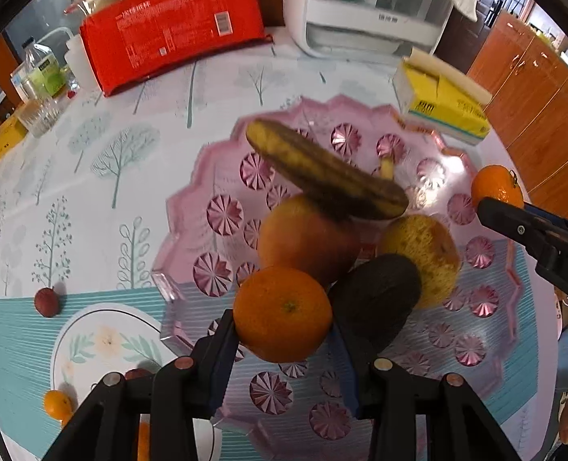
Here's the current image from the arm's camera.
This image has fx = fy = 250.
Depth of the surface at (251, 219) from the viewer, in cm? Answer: approximately 18.2 centimeters
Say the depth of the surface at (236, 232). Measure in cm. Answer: approximately 17.3 centimeters
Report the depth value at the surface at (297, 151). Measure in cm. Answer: approximately 13.2 centimeters
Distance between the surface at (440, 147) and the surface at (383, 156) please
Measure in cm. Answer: approximately 5.6 centimeters
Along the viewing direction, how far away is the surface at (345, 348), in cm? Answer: approximately 8.3 centimeters
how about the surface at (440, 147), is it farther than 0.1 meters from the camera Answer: yes
